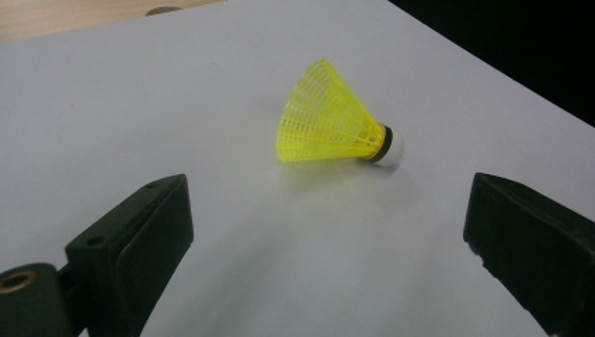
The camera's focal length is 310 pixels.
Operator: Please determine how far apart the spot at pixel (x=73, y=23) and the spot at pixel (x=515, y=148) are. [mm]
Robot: The distance is about 400 mm.
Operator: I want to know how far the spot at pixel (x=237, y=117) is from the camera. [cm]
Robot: Approximately 21 cm.
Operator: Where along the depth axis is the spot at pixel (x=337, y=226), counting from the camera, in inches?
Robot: I'd estimate 7 in.
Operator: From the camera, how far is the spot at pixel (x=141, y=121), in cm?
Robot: About 19 cm from the camera.
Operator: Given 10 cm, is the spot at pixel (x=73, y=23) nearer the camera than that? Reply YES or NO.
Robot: NO
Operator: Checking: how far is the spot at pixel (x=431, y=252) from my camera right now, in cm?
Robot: Roughly 18 cm from the viewpoint.
